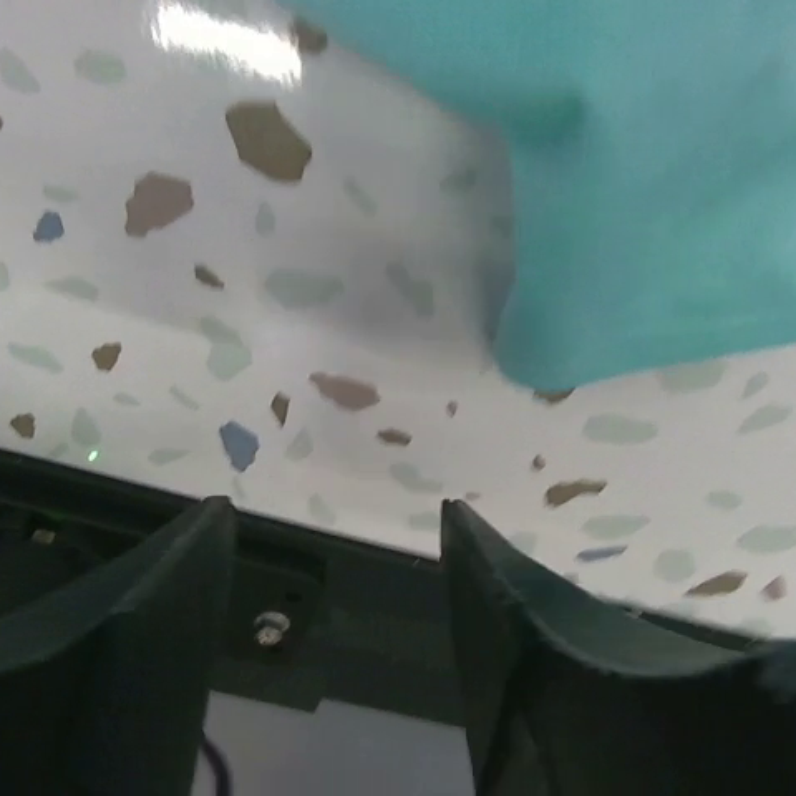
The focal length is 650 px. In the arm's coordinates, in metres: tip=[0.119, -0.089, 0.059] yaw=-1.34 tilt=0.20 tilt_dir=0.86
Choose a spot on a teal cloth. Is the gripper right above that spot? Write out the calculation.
Teal cloth: pixel (700, 141)
Going straight down, the gripper lands at: (361, 377)
Error right in the image ≈ 0.073 m
Error up in the image ≈ 0.070 m
Image right, in the arm's axes = (cos(yaw), sin(yaw)) = (cos(-1.34), sin(-1.34)) = (0.229, -0.973)
Image up, in the arm's axes = (-sin(yaw), cos(yaw)) = (0.973, 0.229)
Move = error right · image right + error up · image up = 0.073 · (0.229, -0.973) + 0.070 · (0.973, 0.229) = (0.085, -0.055) m
Target = tip + move = (0.119, -0.089) + (0.085, -0.055) = (0.204, -0.144) m
Distance to move = √(0.085² + (-0.055)²) = 0.101 m
Lined up (within 0.02 m)? 0.101 ≥ 0.02, so no
